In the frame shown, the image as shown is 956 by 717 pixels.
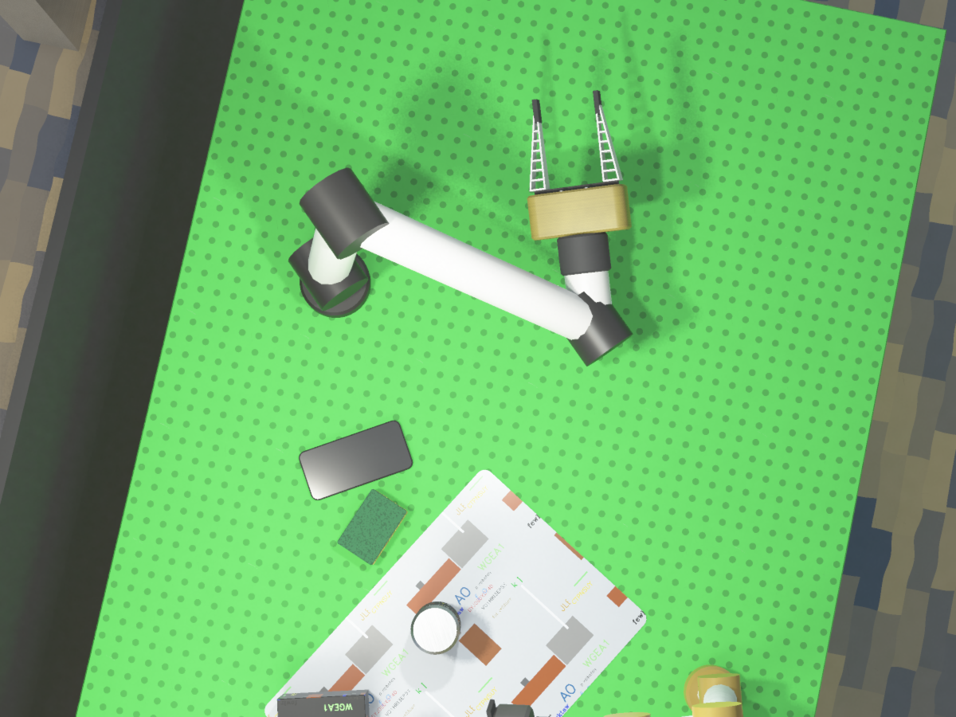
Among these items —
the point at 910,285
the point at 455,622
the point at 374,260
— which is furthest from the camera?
the point at 910,285

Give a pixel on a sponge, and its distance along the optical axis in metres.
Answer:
(372,526), 2.351 metres

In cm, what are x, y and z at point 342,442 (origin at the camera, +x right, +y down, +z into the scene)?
(-19.2, 11.9, 239.2)

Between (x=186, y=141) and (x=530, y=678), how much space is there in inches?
41.31

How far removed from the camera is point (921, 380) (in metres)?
3.15

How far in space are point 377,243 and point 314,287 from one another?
0.807ft

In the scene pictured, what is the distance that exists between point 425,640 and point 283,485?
32.0cm

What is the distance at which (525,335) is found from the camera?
95.06 inches

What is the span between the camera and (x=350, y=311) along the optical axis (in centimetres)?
238.7

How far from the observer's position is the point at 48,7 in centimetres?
298.0

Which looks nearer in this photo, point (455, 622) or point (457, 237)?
point (455, 622)

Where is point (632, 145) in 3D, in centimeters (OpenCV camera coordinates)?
(22.4, -30.9, 244.2)

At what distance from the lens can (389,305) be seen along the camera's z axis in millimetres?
2420

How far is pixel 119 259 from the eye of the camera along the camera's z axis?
2.48 meters

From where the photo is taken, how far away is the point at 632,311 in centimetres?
241.8

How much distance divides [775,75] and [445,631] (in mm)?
933

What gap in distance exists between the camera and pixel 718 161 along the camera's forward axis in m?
2.44

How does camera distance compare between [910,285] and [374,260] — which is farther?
[910,285]
